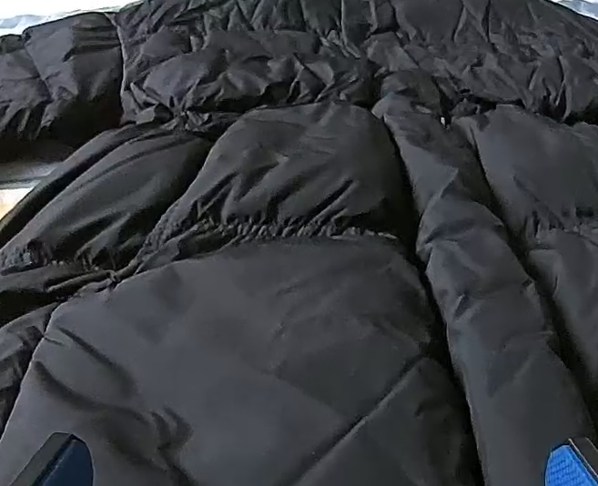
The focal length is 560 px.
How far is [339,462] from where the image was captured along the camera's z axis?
15.3 centimetres

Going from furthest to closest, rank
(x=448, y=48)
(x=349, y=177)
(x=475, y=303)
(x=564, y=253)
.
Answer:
(x=448, y=48) → (x=349, y=177) → (x=564, y=253) → (x=475, y=303)

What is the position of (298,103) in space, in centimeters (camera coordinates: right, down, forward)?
(-0.1, -9.9, 39.1)

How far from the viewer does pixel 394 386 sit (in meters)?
0.175

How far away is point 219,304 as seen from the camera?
0.213 meters

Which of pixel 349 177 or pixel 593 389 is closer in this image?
pixel 593 389

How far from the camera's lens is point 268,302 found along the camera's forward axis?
8.29 inches

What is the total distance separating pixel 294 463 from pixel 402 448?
3.3 cm

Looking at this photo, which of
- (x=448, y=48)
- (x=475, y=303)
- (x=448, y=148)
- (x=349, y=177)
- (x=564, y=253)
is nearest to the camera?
(x=475, y=303)

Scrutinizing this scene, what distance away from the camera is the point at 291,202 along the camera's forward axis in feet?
0.899

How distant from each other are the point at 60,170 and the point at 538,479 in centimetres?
31.1

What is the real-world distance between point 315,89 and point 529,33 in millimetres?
291

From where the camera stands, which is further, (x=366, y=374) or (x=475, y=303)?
(x=475, y=303)

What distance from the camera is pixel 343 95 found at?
39.6 centimetres

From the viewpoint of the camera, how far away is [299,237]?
0.867 feet

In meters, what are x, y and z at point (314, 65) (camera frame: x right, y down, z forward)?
(0.012, -0.141, 0.431)

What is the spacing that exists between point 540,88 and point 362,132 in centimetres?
17.4

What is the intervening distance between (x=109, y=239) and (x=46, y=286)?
0.042m

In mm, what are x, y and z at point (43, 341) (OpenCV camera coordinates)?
(-105, 39, 210)

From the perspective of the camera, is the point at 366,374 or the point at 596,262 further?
the point at 596,262

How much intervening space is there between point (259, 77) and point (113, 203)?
160mm

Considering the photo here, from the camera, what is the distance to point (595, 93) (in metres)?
0.383

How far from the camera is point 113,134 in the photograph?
35.3 centimetres
